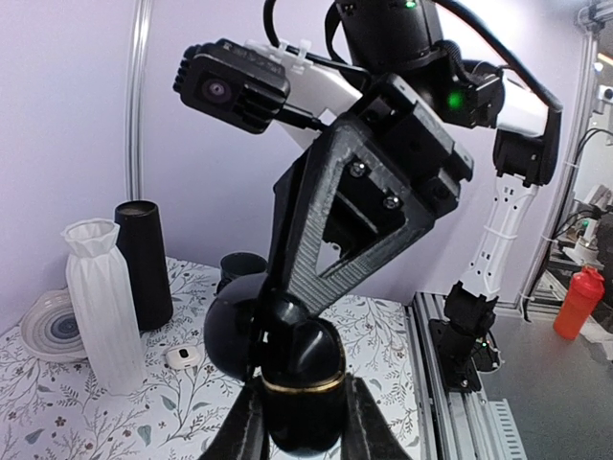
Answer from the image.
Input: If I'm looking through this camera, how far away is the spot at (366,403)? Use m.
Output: Approx. 0.073 m
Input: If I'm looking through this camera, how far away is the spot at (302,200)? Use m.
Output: Approx. 0.127 m
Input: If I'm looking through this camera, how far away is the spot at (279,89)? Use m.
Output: Approx. 0.142 m
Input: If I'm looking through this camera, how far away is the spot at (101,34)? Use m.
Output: Approx. 0.519 m
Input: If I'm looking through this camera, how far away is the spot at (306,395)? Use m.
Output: Approx. 0.072 m
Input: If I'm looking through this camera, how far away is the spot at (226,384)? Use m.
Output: Approx. 0.432 m
